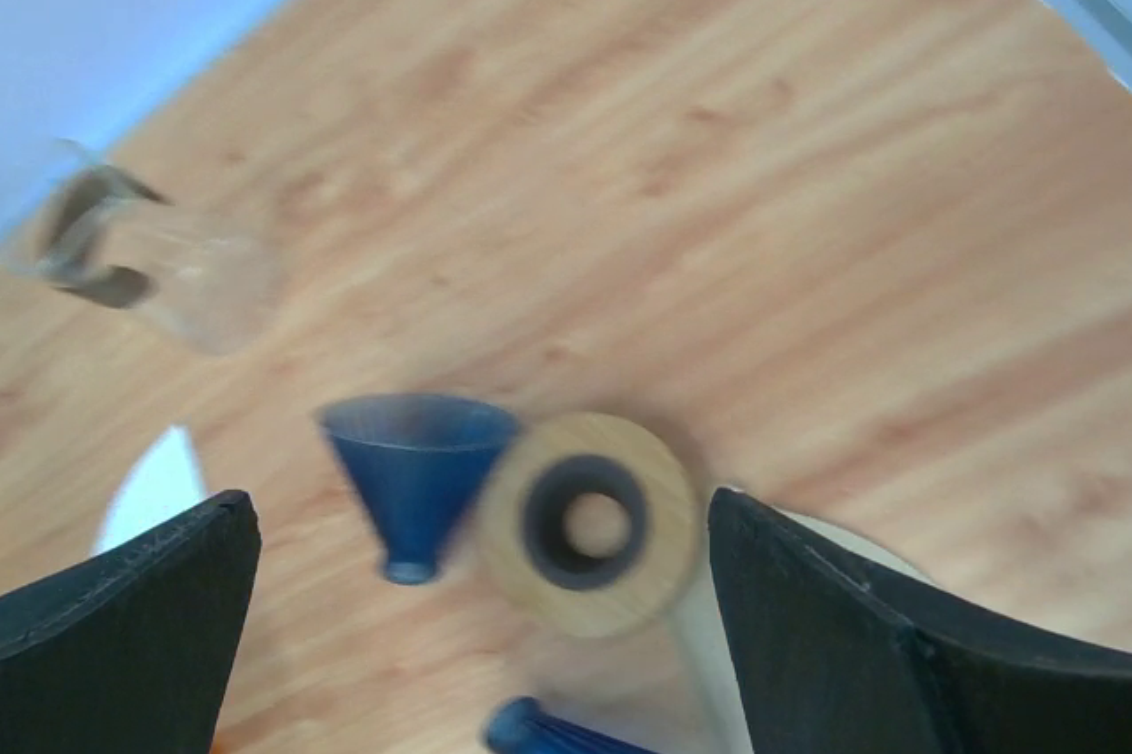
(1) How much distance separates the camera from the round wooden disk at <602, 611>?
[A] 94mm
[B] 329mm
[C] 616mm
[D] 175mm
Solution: B
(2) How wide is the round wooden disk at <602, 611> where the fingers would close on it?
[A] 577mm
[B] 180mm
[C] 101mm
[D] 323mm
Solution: C
